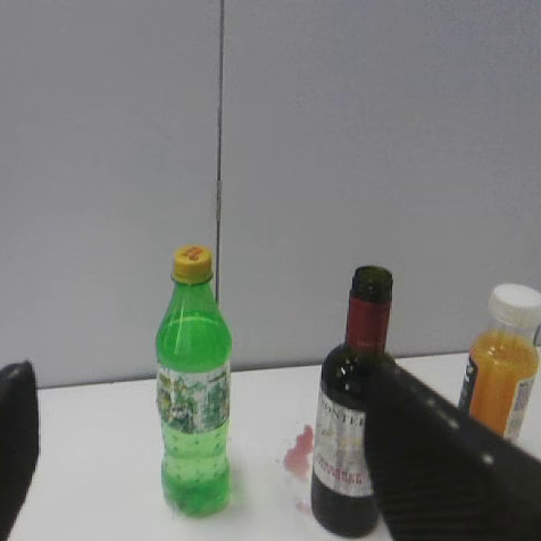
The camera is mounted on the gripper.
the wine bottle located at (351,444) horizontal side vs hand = right
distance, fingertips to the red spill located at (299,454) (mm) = 441
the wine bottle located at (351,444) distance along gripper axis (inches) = 9.2
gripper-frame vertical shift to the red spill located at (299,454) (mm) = down 282
